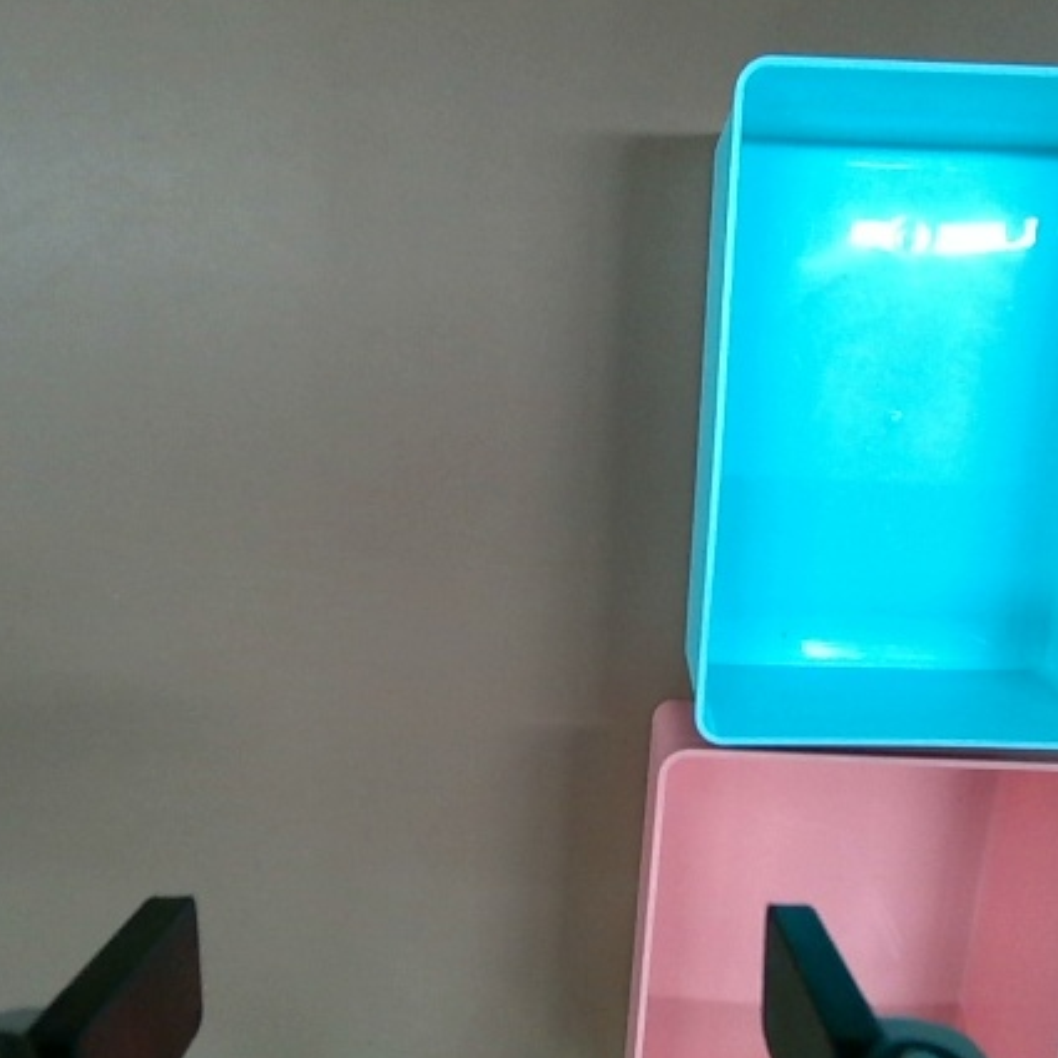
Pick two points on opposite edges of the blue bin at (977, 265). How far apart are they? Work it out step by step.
Physical size ~ 32.1 cm
Opposite edges: (956, 744), (997, 66)
Apparent size = sqrt((997 - 956)**2 + (744 - 66)**2) = 679 px
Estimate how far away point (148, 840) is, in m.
0.597
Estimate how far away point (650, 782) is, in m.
0.563
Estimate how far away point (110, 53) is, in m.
0.498
